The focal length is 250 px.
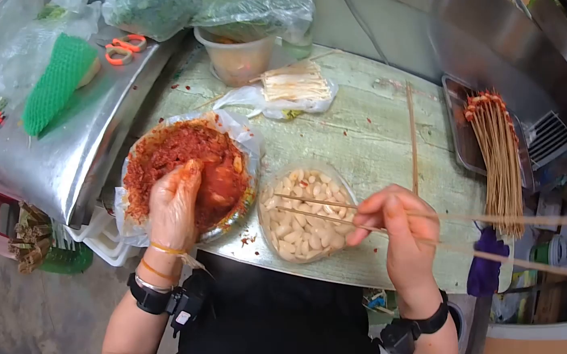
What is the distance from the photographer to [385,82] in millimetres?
557

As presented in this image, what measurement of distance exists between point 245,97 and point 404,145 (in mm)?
353

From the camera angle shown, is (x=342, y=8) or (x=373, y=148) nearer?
(x=373, y=148)

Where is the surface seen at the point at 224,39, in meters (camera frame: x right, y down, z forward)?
(-0.122, -0.293, 0.458)

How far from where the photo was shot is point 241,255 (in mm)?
389

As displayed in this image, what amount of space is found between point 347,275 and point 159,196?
32.0cm

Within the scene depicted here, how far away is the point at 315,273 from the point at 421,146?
36.3 centimetres

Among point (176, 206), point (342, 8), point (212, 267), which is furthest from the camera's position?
point (212, 267)

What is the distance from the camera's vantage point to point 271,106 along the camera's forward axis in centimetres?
46.4

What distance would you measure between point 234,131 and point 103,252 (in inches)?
25.61

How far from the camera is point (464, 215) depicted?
0.450 m

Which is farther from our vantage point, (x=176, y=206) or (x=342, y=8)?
(x=342, y=8)

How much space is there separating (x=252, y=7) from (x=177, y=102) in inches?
10.22

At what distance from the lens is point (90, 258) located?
2.551 feet

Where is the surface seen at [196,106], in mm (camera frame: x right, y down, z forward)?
(-180, -147, 482)

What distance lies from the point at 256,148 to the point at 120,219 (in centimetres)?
24.5

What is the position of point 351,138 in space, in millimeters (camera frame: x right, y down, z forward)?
(139, -78, 484)

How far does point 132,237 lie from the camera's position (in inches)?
13.04

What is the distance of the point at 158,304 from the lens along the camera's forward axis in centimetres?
26.1

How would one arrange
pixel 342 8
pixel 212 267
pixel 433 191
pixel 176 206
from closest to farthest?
pixel 176 206
pixel 433 191
pixel 342 8
pixel 212 267

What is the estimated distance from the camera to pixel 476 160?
1.776 feet

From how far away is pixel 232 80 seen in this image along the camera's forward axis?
1.575 ft
